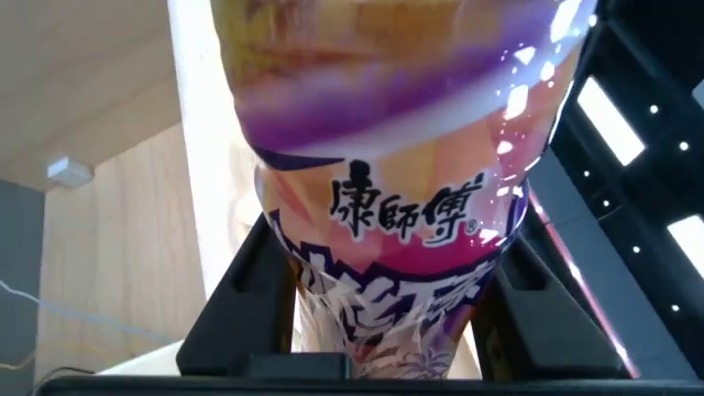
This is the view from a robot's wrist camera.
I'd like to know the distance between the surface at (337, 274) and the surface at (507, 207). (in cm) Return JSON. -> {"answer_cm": 3.5}
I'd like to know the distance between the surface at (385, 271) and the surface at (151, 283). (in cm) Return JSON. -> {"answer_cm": 108.7}
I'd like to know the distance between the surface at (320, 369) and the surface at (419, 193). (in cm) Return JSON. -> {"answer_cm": 3.4}
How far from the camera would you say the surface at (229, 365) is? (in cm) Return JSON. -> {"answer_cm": 6.5}
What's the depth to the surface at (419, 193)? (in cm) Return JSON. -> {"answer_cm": 6.1}
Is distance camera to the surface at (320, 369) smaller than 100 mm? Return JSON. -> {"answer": true}
